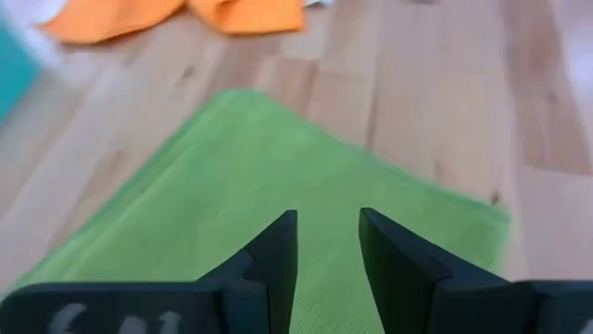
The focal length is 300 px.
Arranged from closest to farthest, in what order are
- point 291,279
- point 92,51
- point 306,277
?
point 291,279, point 306,277, point 92,51

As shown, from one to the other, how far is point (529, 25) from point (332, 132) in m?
0.201

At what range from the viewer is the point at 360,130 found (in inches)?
8.21

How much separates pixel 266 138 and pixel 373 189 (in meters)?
0.081

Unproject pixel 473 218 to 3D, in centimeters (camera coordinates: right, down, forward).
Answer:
(9.9, 2.8, 17.0)

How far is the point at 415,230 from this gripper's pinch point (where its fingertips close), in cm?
8.1

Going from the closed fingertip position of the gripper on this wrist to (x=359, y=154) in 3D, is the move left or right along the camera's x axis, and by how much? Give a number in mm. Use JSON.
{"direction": "right", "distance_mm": 29}

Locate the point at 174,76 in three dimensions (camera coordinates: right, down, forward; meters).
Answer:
(-0.105, -0.078, 0.251)

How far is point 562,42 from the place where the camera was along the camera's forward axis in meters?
0.238

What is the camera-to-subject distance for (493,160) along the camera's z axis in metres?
0.189

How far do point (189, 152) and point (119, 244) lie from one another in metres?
0.072

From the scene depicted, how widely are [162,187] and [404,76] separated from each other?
194mm

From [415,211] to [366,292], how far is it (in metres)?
0.055

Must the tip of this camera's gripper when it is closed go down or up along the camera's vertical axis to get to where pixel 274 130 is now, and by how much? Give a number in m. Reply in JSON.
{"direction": "up", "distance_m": 0.047}

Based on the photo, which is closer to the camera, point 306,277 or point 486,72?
point 306,277

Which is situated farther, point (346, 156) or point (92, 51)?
point (92, 51)

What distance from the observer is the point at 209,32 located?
277 millimetres

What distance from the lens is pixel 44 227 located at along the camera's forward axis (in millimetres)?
187

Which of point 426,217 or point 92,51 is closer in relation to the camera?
point 426,217

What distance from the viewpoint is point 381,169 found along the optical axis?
19.1 cm

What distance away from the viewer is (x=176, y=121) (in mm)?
226

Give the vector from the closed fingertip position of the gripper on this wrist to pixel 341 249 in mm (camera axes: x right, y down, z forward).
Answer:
(13, 24, 54)

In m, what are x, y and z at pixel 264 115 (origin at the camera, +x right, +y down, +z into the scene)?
(-0.026, -0.040, 0.222)

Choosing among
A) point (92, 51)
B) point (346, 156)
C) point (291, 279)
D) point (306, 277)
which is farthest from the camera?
point (92, 51)

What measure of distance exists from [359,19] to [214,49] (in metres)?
0.132

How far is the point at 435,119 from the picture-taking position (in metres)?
0.209

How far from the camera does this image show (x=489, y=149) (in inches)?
7.60
